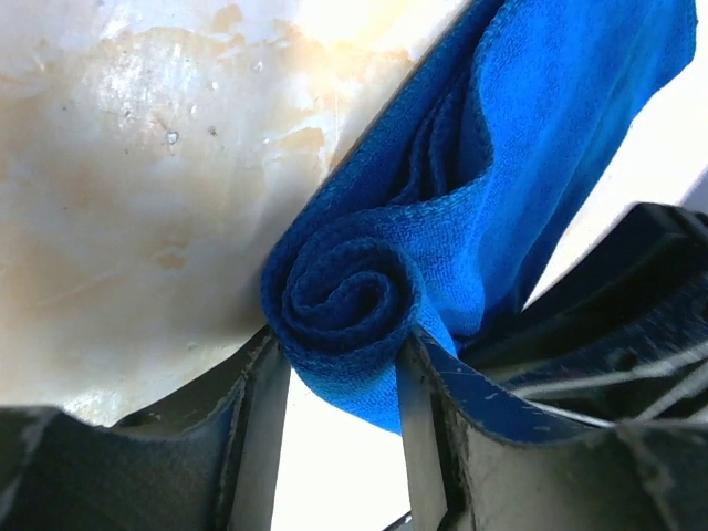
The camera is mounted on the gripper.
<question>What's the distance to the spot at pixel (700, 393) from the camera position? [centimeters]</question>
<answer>18.5 centimeters</answer>
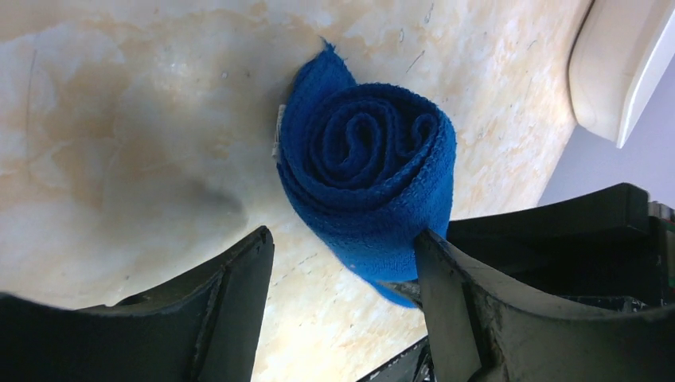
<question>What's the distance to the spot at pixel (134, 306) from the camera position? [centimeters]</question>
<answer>6.4 centimeters</answer>
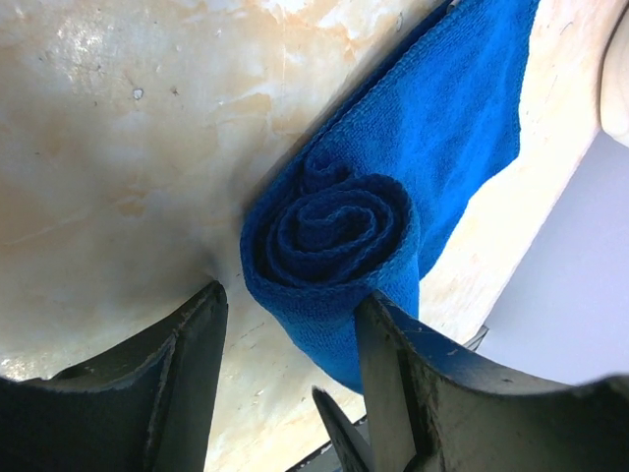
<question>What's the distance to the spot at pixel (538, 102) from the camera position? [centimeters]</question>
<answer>33.1 centimeters</answer>
